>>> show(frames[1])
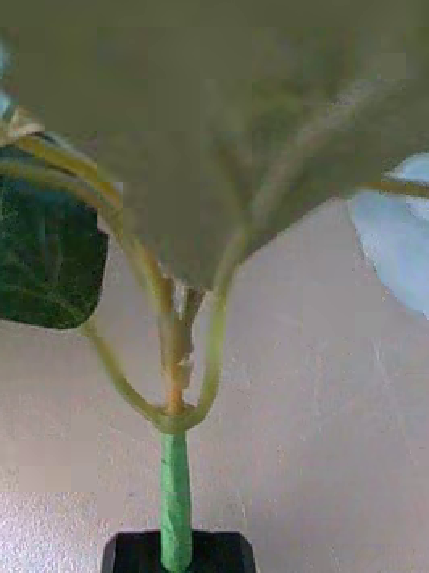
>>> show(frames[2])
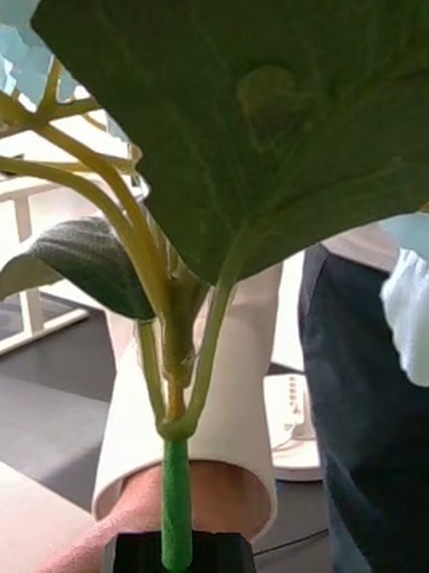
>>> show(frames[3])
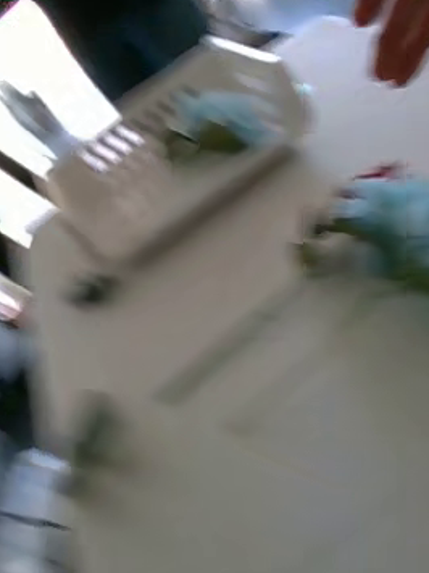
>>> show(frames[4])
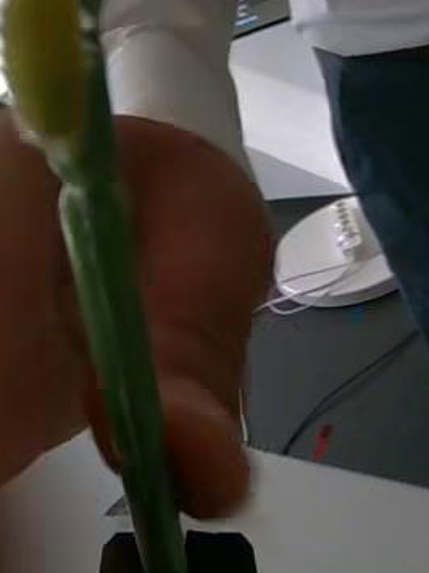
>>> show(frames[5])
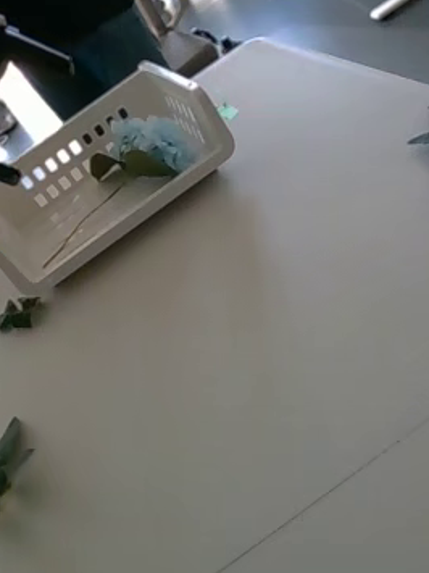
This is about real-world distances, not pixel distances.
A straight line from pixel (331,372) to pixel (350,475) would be 10 centimeters long.
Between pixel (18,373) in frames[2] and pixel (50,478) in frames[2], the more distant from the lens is pixel (18,373) in frames[2].
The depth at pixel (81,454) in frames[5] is 65 centimeters.
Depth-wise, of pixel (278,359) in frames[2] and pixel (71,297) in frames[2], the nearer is pixel (278,359) in frames[2].
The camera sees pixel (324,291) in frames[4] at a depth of 192 centimeters.
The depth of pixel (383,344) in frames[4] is 173 centimeters.
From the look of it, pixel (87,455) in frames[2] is 203 centimeters from the camera.
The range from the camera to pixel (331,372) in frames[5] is 58 centimeters.
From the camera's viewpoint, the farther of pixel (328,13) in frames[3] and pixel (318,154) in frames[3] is pixel (328,13) in frames[3].
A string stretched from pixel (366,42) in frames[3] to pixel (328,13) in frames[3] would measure 241 centimeters.
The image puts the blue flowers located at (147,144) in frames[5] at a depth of 90 centimeters.
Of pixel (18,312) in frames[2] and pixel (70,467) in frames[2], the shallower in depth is pixel (70,467) in frames[2].
